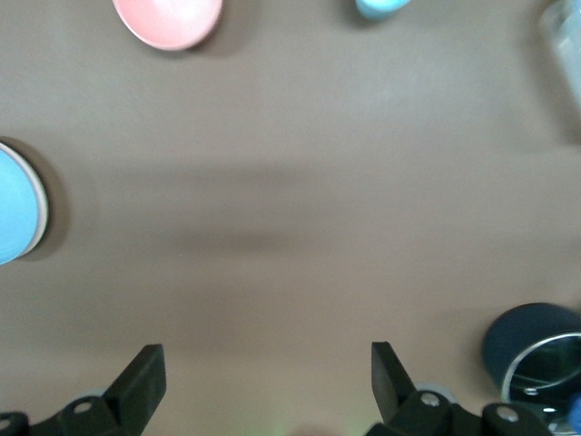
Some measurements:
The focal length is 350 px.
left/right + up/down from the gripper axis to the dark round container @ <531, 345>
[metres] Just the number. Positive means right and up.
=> [+0.323, -0.137]
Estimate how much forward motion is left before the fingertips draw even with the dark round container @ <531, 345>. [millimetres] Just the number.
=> 271
